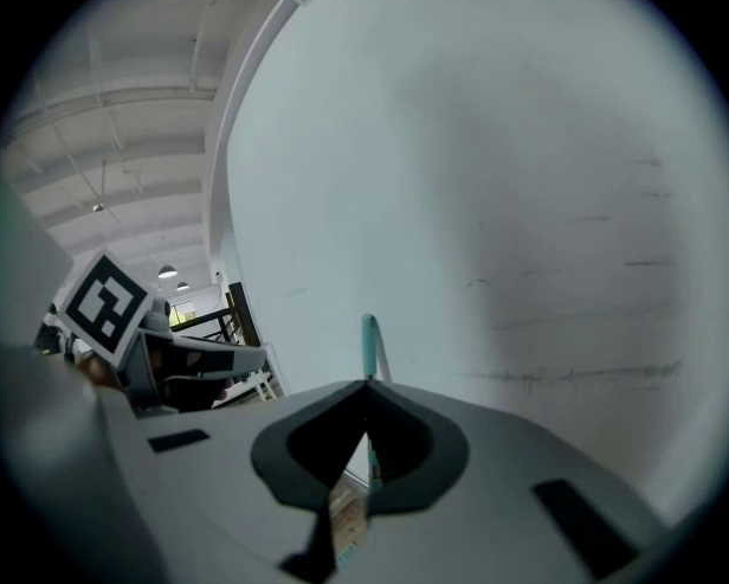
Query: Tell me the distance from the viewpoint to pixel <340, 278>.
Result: Looks like 32.8 centimeters.
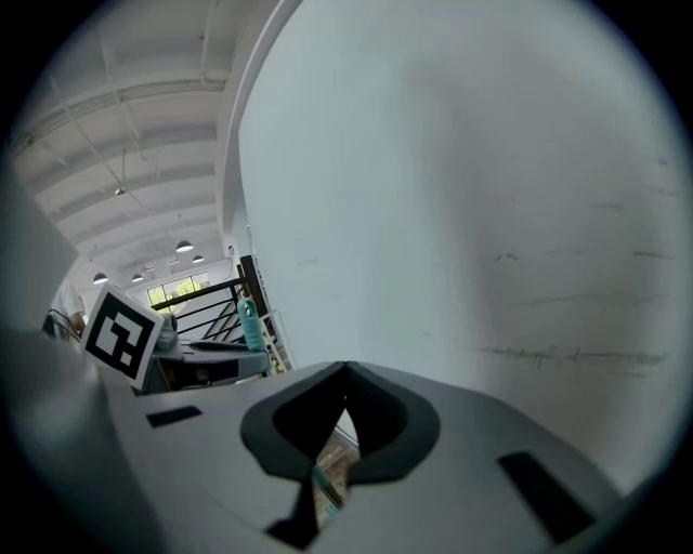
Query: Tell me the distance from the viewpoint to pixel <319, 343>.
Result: Looks like 53.8 centimeters.
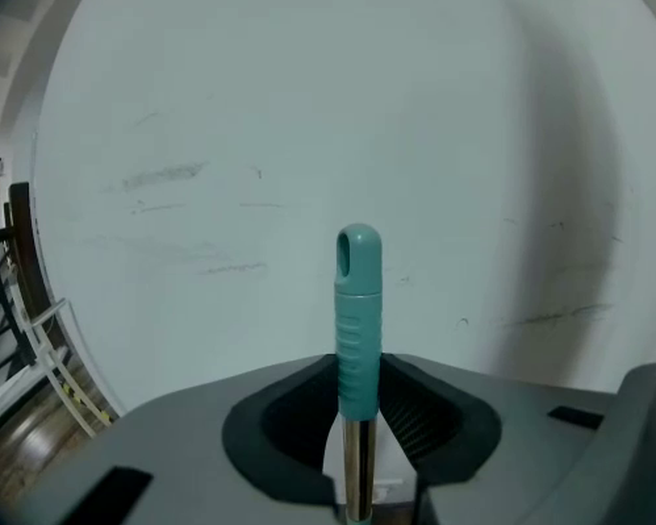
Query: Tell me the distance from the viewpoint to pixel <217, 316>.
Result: Looks like 20.9 centimeters.
